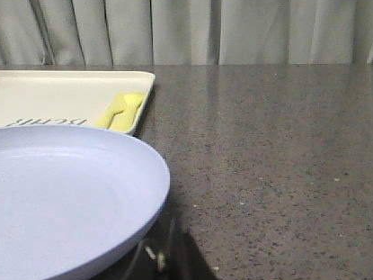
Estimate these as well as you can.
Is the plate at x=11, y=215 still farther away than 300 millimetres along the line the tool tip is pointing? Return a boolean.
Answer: false
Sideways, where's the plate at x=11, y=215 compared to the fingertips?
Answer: Roughly 110 millimetres left for the plate at x=11, y=215.
